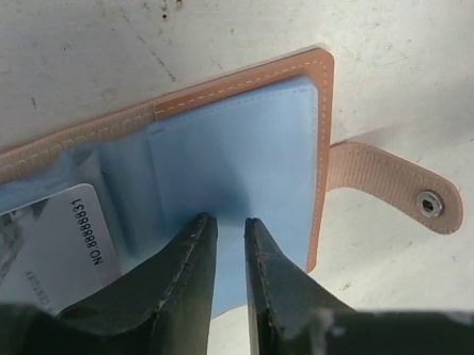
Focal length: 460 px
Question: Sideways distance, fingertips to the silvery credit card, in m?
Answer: Left: 0.047m

